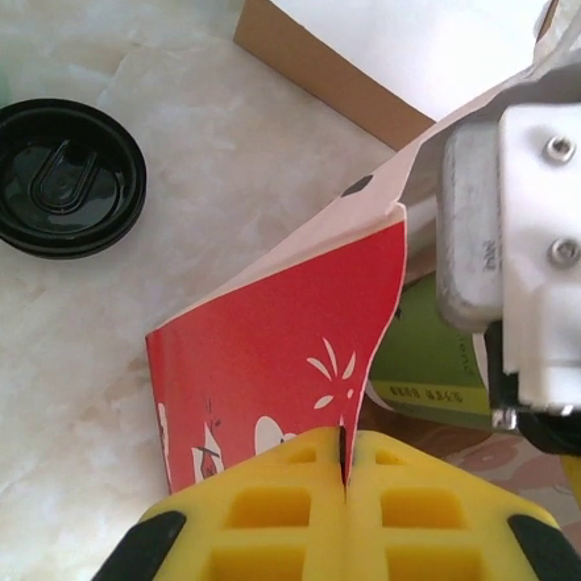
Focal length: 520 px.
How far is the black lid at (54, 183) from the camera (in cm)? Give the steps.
Actual size ≈ 9.0 cm
Edge pixels: (54, 99), (54, 257)
Apparent size = 257 − 99 = 158 px
Distance = focal length × actual size ÷ apparent size = 520 × 9.0 ÷ 158 = 29.6 cm
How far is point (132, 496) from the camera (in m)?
0.293
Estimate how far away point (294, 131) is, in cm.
38.2
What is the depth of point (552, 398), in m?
0.077
